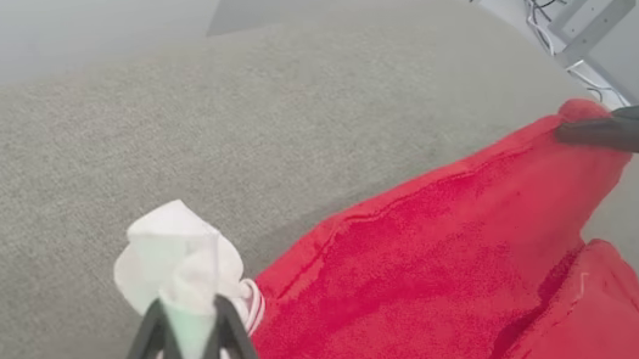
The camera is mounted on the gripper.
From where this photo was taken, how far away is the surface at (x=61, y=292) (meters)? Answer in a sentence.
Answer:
The range from the camera to the surface at (x=61, y=292) is 0.246 m.
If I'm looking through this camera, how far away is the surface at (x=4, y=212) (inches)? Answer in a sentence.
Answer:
The z-distance from the camera to the surface at (x=4, y=212) is 10.3 in.
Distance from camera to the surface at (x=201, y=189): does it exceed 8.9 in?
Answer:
Yes.
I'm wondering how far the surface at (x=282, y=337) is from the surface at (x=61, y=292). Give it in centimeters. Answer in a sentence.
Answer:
A straight line from the surface at (x=61, y=292) to the surface at (x=282, y=337) would be 10.3 cm long.
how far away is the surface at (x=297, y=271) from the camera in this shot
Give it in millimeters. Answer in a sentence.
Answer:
Along the camera's viewing axis, the surface at (x=297, y=271) is 283 mm out.
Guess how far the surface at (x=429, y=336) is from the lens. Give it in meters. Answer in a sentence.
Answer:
Relative to the camera, the surface at (x=429, y=336) sits at a depth of 0.326 m.
